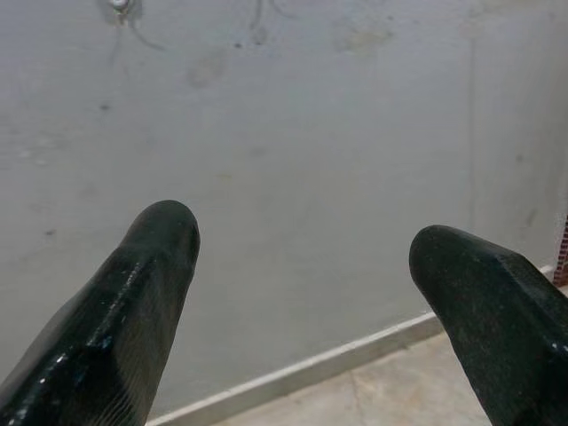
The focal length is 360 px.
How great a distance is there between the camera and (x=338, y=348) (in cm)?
98.9

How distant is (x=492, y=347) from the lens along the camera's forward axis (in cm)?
7.1

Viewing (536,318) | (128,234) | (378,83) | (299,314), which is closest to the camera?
(536,318)

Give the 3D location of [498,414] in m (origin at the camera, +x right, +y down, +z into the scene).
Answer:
(0.042, 0.041, 0.070)

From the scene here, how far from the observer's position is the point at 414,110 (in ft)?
2.57

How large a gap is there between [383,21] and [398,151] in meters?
0.27

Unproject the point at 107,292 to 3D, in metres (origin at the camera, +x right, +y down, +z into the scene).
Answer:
(-0.031, 0.015, 0.062)

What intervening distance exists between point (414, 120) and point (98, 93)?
2.036ft

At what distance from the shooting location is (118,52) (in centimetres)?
57.7

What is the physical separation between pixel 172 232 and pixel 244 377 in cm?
95.6

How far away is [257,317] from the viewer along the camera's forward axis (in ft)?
2.83

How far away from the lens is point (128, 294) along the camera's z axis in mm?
62

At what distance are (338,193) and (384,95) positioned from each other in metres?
0.23

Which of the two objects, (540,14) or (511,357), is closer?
(511,357)

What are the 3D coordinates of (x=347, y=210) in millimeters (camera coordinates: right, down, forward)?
(141, 8, 822)

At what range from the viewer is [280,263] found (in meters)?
0.82

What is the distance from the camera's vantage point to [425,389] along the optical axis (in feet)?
3.08

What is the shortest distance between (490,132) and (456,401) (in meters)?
0.67

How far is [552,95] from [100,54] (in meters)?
0.97

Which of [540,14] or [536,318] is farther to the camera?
[540,14]

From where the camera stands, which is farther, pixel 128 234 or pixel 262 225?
pixel 262 225

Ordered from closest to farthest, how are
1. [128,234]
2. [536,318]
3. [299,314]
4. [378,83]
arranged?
1. [536,318]
2. [128,234]
3. [378,83]
4. [299,314]

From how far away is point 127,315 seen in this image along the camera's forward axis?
0.06 m
